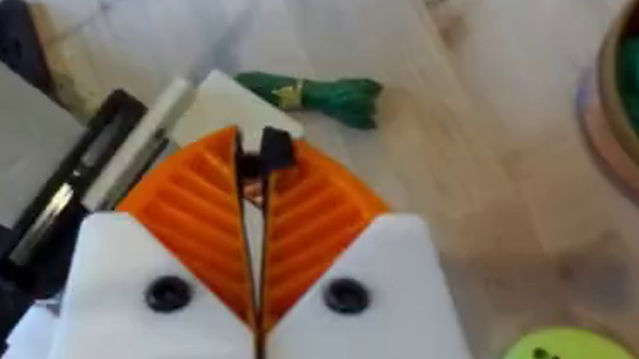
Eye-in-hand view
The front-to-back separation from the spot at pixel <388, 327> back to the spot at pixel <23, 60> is 13.7 in.
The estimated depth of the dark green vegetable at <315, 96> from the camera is 17.4 in.
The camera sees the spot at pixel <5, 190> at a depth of 9.8 in.
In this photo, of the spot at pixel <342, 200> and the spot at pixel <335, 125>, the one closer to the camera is the spot at pixel <342, 200>.
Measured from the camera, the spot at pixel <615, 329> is 16.6 in away.
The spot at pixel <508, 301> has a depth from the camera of 16.9 in.
